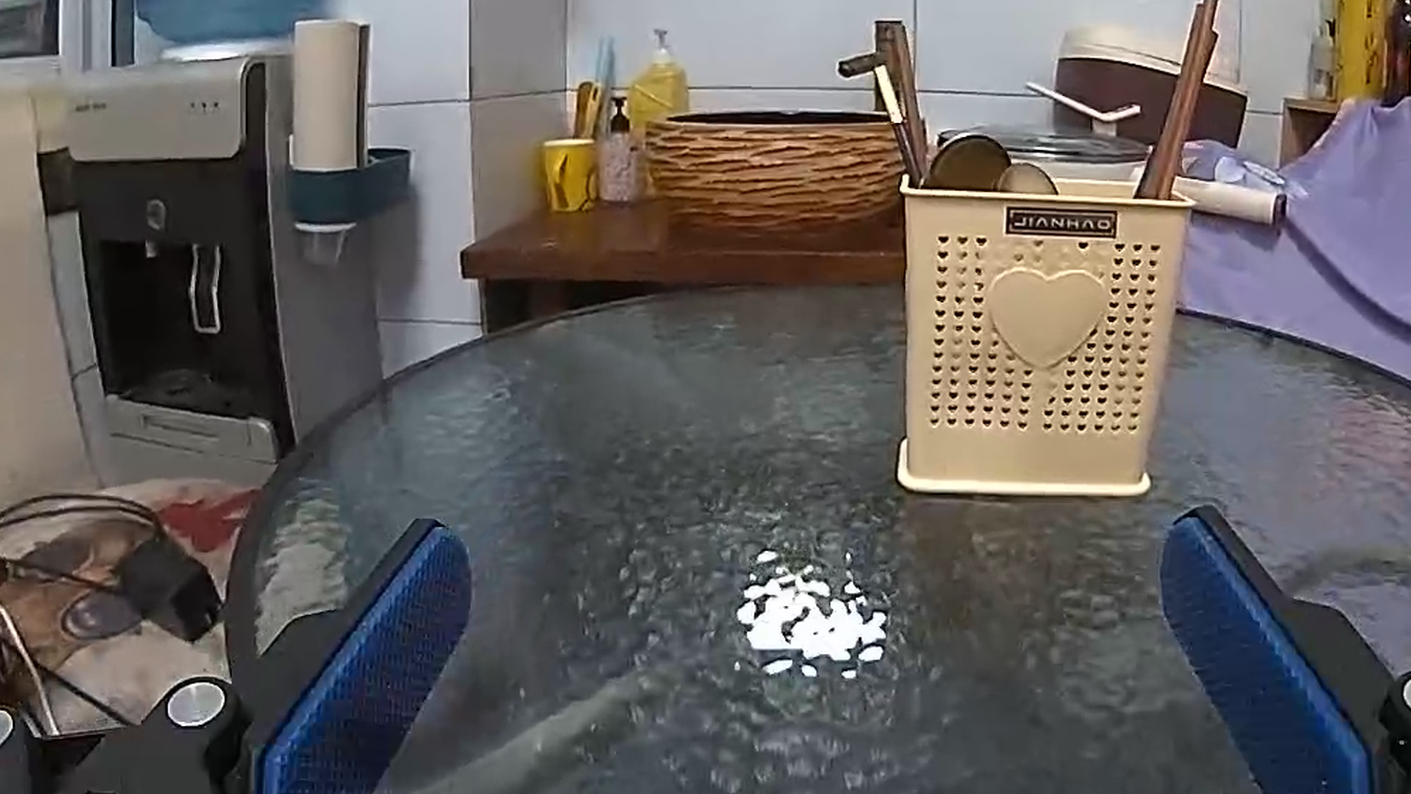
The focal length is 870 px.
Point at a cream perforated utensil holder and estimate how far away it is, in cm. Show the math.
Position in the image: (1041, 341)
Edge pixels: (908, 336), (1169, 341)
Span in pixels = sqrt((1169 - 908)^2 + (341 - 336)^2) = 261 px
True span ≈ 13.1 cm
Distance from the camera = focal length * true span / span in pixels = 870 * 13.1 / 261 = 43.7 cm
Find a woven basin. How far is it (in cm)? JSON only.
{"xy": [770, 168], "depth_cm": 102.9}
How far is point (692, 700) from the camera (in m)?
0.28
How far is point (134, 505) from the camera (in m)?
0.49
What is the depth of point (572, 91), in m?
1.43
